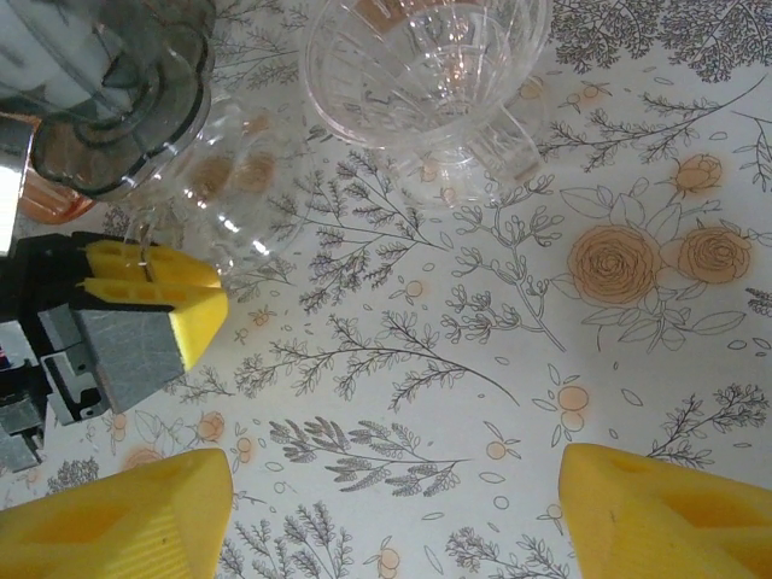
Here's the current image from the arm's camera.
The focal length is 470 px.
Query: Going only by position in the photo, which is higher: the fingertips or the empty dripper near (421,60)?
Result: the empty dripper near (421,60)
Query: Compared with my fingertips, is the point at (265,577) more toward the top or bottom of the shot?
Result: bottom
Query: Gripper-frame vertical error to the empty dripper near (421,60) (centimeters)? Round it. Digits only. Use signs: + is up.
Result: 8
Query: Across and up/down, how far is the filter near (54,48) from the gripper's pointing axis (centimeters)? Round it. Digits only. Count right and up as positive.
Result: (-12, 8)
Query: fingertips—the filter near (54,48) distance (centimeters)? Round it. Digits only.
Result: 19
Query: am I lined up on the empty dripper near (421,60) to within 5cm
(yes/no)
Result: no
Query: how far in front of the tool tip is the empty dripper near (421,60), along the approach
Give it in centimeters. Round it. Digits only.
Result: 24
